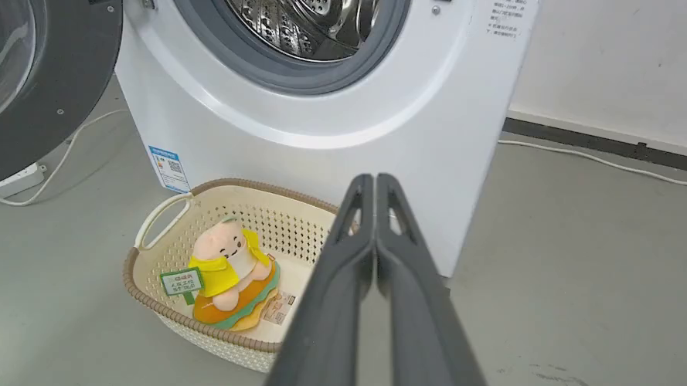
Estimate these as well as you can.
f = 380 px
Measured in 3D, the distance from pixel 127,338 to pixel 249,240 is 24.5 cm.
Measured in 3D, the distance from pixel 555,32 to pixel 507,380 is 72.2 cm.
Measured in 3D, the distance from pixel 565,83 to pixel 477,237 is 45.3 cm.
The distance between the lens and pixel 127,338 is 61.5 cm.
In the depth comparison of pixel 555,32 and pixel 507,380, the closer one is pixel 507,380.
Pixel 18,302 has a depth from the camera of 66.1 cm.
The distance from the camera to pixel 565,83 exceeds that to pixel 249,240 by 26.8 cm.
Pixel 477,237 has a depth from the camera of 75.9 cm.
